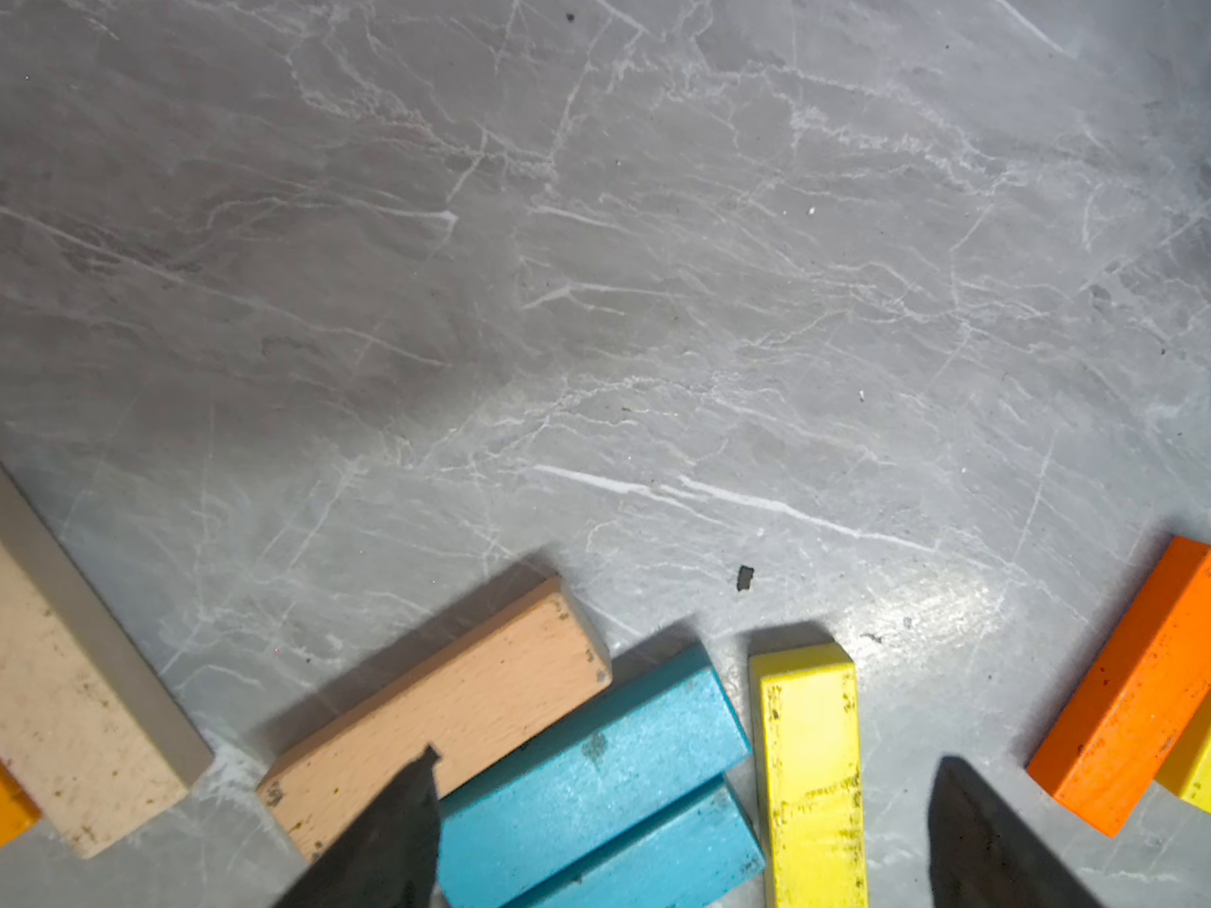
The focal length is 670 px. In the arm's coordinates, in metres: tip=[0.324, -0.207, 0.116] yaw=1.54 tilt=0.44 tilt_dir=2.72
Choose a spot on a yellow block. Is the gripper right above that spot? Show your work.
Yellow block: pixel (809, 803)
Spot straight below the gripper: (630, 579)
Offset right in the image ~ 0.051 m
Offset up in the image ~ -0.061 m
Image right, in the arm's axes = (cos(yaw), sin(yaw)) = (cos(1.54), sin(1.54)) = (0.031, 1.000)
Image up, in the arm's axes = (-sin(yaw), cos(yaw)) = (-1.000, 0.031)
Move = offset right * image right + offset up * image up = 0.051 * (0.031, 1.000) + (-0.061) * (-1.000, 0.031) = (0.063, 0.049) m
Goal = tip + move = (0.324, -0.207) + (0.063, 0.049) = (0.387, -0.158) m
Length of the move = sqrt(0.063**2 + 0.049**2) = 0.080 m
Lined up (within 0.02 m)? 0.080 >= 0.02, so no
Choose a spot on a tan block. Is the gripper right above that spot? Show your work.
Tan block: pixel (448, 711)
Spot straight below the gripper: (630, 579)
Offset right in the image ~ -0.049 m
Offset up in the image ~ -0.027 m
Image right, in the arm's axes = (cos(yaw), sin(yaw)) = (cos(1.54), sin(1.54)) = (0.031, 1.000)
Image up, in the arm's axes = (-sin(yaw), cos(yaw)) = (-1.000, 0.031)
Move = offset right * image right + offset up * image up = -0.049 * (0.031, 1.000) + (-0.027) * (-1.000, 0.031) = (0.025, -0.050) m
Goal = tip + move = (0.324, -0.207) + (0.025, -0.050) = (0.349, -0.257) m
Length of the move = sqrt(0.025**2 + (-0.050)**2) = 0.056 m
Lined up (within 0.02 m)? 0.056 >= 0.02, so no
